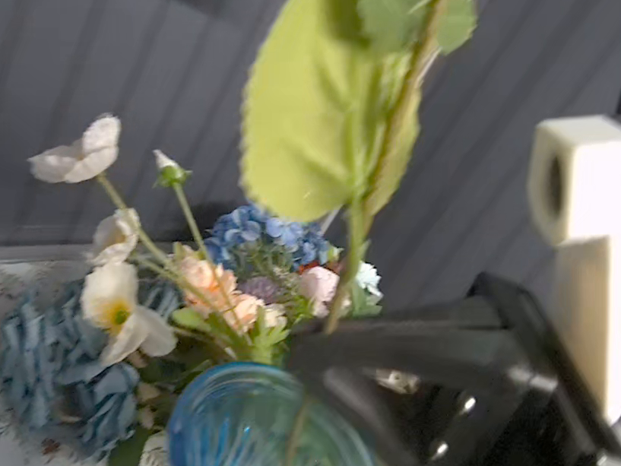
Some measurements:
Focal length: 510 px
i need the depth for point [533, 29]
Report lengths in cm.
72.0
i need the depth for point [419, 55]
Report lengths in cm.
12.7
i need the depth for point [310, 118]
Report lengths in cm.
13.2
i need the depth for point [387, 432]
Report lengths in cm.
18.0
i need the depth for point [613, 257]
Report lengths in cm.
14.2
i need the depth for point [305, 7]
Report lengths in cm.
12.2
